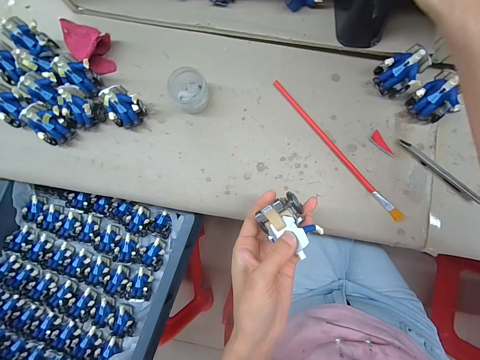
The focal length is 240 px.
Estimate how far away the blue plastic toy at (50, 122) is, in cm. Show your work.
Edges: (27, 106), (66, 142)
Real size ~ 7.8 cm
Size in pixels = sqrt((66 - 27)**2 + (142 - 106)**2) = 53 px
Depth = focal length * real size / size in pixels = 240 * 7.8 / 53 = 35.3 cm
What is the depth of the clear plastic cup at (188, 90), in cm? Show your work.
Edges: (188, 66), (188, 114)
Real size ~ 7.0 cm
Size in pixels = 114 - 66 = 48 px
Depth = focal length * real size / size in pixels = 240 * 7.0 / 48 = 35.0 cm
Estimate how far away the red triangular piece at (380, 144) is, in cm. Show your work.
Edges: (375, 129), (392, 155)
Real size ~ 4.3 cm
Size in pixels = sqrt((392 - 375)**2 + (155 - 129)**2) = 31 px
Depth = focal length * real size / size in pixels = 240 * 4.3 / 31 = 33.3 cm
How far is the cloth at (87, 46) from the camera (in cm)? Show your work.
Edges: (59, 19), (115, 70)
Real size ~ 12.0 cm
Size in pixels = sqrt((115 - 59)**2 + (70 - 19)**2) = 76 px
Depth = focal length * real size / size in pixels = 240 * 12.0 / 76 = 37.9 cm
